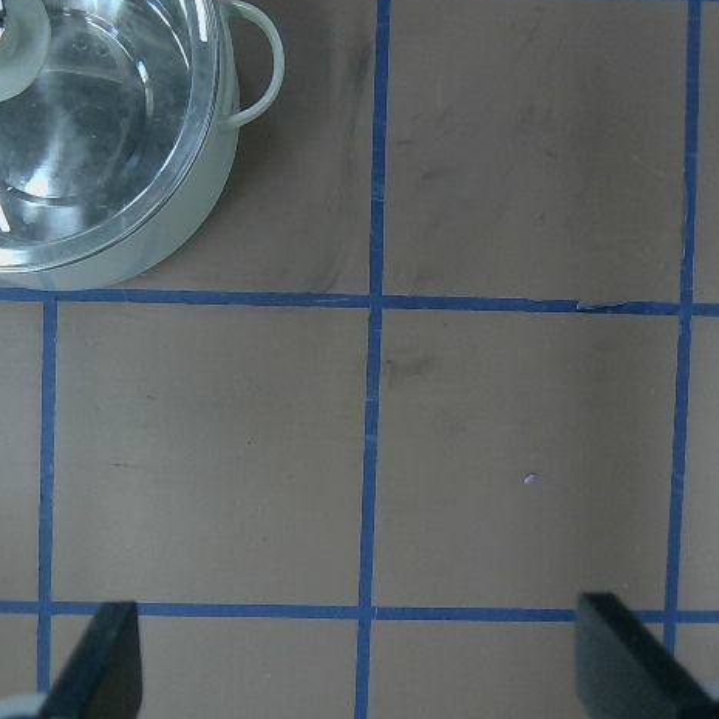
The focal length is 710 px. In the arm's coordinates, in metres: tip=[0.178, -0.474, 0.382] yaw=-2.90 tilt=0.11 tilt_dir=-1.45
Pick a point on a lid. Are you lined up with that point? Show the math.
Lid: at (5, 132)
Where the gripper would land: (311, 433)
Error right in the picture ≈ -0.197 m
Error up in the picture ≈ 0.209 m
Picture right, in the arm's axes = (cos(yaw), sin(yaw)) = (cos(-2.90), sin(-2.90)) = (-0.971, -0.239)
Picture up, in the arm's axes = (-sin(yaw), cos(yaw)) = (0.239, -0.971)
Move = error right · picture right + error up · picture up = -0.197 · (-0.971, -0.239) + 0.209 · (0.239, -0.971) = (0.241, -0.156) m
New position = tip + move = (0.178, -0.474) + (0.241, -0.156) = (0.419, -0.630) m
Length of the move = √(0.241² + (-0.156)²) = 0.287 m
Lined up (within 0.02 m)? 0.287 ≥ 0.02, so no
